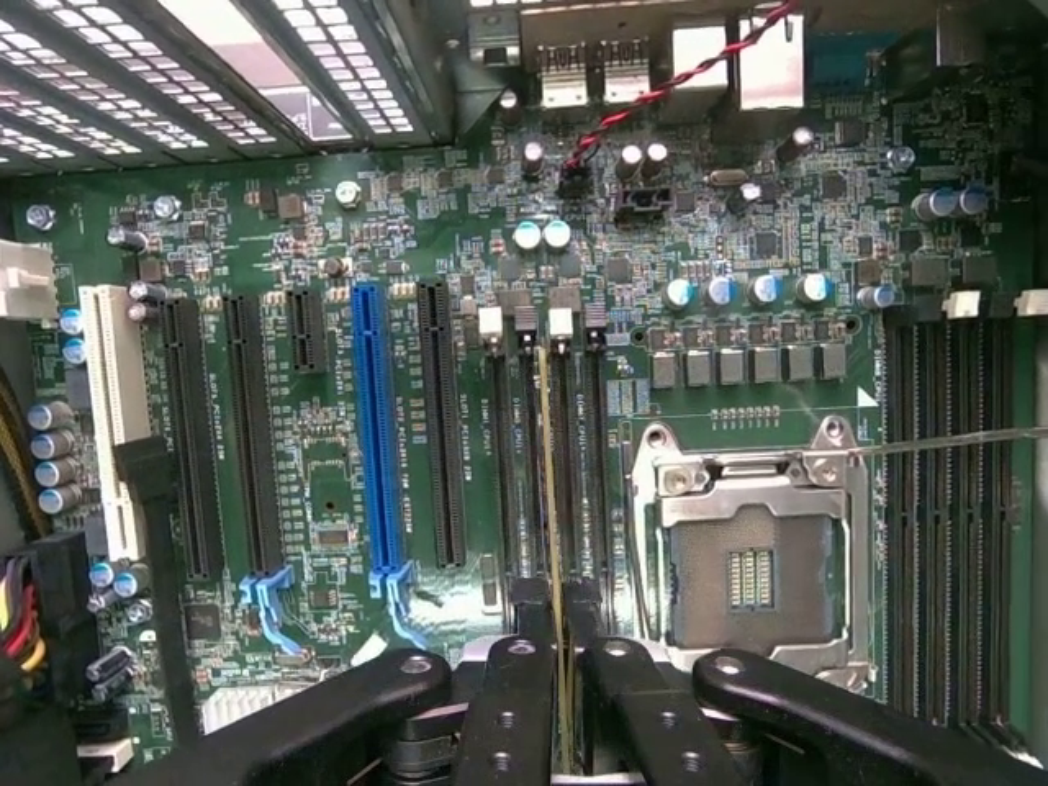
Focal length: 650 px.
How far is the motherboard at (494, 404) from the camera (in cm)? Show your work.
True size ≈ 31.2 cm
Edge pixels: (74, 416), (1030, 389)
Apparent size = sqrt((1030 - 74)^2 + (416 - 389)^2) = 956 px
Distance = focal length * true size / apparent size = 650 * 31.2 / 956 = 21.2 cm
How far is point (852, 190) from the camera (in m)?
0.201
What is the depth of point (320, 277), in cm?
20.8
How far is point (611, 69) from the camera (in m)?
0.185
